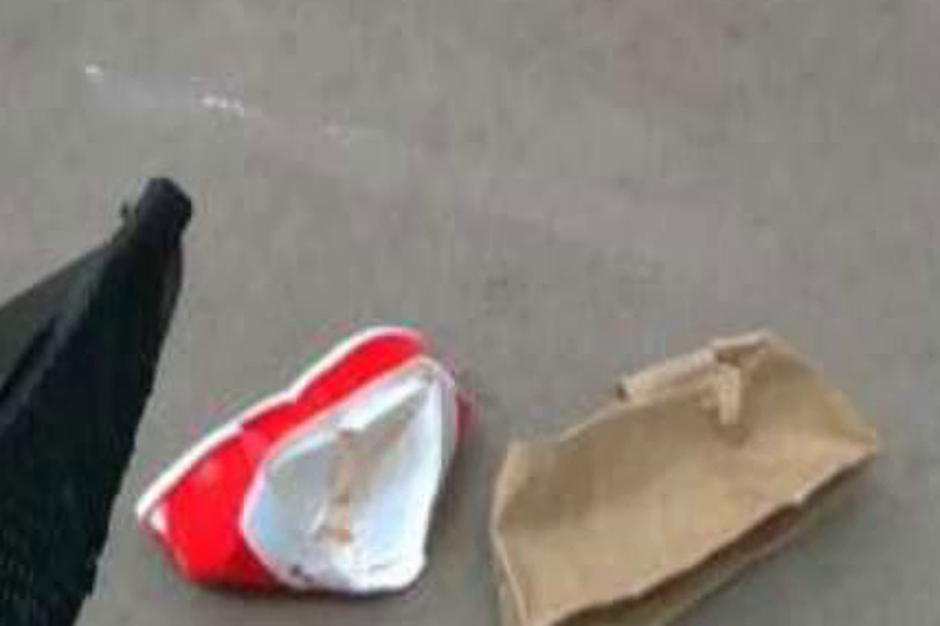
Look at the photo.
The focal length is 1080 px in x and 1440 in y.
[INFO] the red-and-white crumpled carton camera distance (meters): 0.50
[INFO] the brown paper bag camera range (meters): 0.52
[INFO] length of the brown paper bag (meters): 0.19
